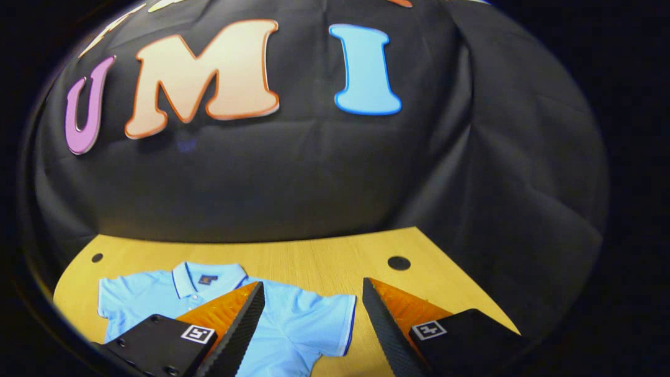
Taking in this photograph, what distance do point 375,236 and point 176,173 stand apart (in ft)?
1.683

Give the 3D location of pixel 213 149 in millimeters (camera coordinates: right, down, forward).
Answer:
(-238, -91, 332)

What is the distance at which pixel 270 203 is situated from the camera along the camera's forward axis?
0.416 metres

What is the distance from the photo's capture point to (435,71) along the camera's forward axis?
1.397 feet

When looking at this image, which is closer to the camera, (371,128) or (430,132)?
(371,128)

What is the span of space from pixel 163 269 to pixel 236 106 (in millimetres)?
441

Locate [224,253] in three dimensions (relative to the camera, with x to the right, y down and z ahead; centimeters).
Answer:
(-25.8, 17.5, 39.1)

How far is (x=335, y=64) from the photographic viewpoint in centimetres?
34.9

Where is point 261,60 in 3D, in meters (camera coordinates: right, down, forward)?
(-0.137, -0.295, 0.299)

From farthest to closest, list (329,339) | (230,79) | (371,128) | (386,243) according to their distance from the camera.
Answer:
(386,243) → (371,128) → (230,79) → (329,339)

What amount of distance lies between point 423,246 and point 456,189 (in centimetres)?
29.5

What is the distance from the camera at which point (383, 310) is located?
0.092 m

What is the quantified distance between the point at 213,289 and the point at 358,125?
0.480 metres

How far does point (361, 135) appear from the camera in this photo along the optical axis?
42.1cm

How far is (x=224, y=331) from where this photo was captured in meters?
0.060

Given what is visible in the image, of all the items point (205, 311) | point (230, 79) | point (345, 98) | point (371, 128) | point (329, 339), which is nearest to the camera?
point (205, 311)

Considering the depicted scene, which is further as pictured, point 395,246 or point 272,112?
point 395,246

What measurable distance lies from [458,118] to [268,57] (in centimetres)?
57.1

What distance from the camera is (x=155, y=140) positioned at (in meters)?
0.275

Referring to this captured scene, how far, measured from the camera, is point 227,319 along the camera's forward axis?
0.237ft

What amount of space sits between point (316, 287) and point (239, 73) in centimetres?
49.3

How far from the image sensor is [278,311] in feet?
0.826

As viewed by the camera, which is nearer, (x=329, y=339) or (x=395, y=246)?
(x=329, y=339)
